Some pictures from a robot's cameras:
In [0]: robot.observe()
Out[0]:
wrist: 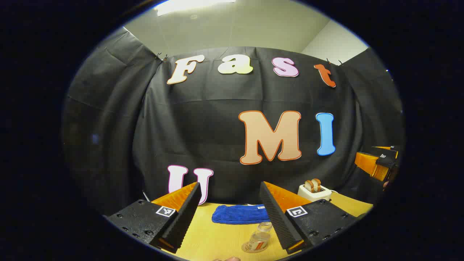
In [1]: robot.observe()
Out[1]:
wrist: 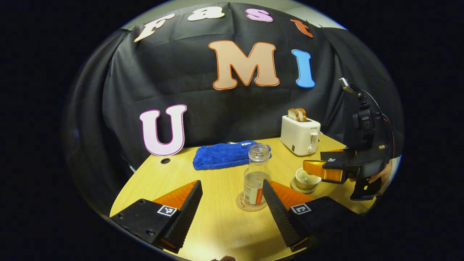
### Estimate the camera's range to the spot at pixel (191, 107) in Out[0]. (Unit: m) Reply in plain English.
Looking through the camera, the spot at pixel (191, 107) in Out[0] is about 0.631 metres away.

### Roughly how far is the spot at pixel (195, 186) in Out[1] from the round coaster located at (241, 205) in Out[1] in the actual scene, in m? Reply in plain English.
The actual distance between the spot at pixel (195, 186) in Out[1] and the round coaster located at (241, 205) in Out[1] is close to 0.195 metres.

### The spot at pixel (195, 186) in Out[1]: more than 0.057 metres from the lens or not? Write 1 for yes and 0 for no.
1

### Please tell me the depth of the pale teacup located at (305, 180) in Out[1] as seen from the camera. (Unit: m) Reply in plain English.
Measured from the camera, the pale teacup located at (305, 180) in Out[1] is 0.246 metres away.

